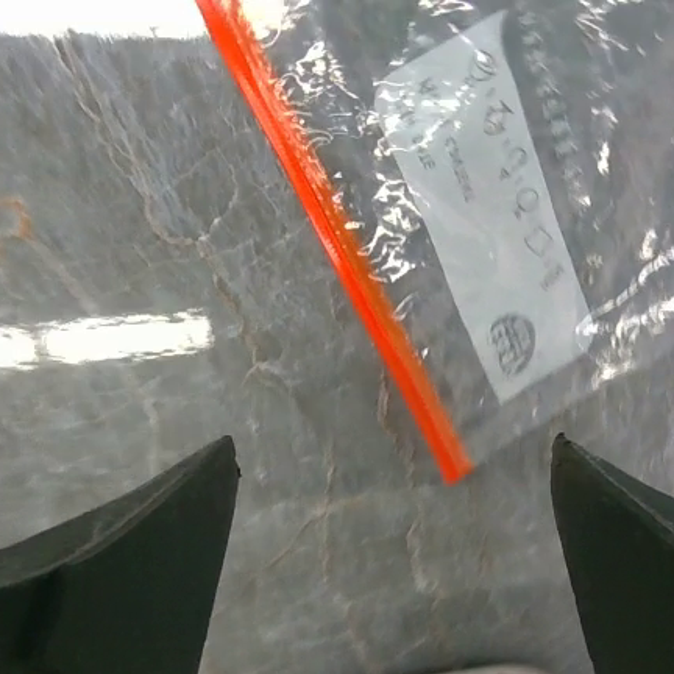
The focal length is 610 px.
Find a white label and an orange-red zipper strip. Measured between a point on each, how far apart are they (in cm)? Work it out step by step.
White label: at (450, 109), depth ≈ 22.9 cm
Orange-red zipper strip: at (231, 31), depth ≈ 20.9 cm
Difference in the image plane ≈ 7.9 cm
Depth difference = 22.9 - 20.9 = 2.0 cm
Total distance = sqrt(difference in the image plane^2 + depth difference^2) = sqrt(7.9^2 + 2.0^2) = 8.1 cm
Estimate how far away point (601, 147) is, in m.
0.24
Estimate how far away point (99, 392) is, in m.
0.23
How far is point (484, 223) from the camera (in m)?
0.24
